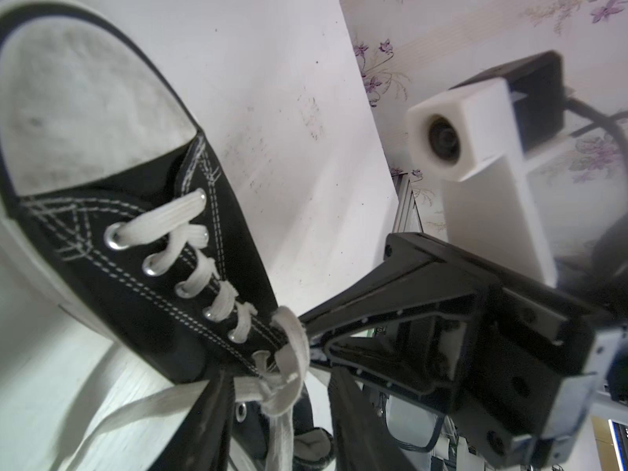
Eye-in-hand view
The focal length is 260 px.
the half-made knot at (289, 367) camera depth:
12.4 cm
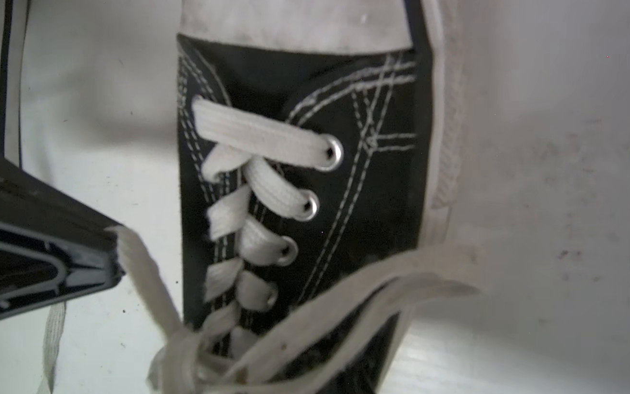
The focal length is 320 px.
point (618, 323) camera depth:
9.2 cm
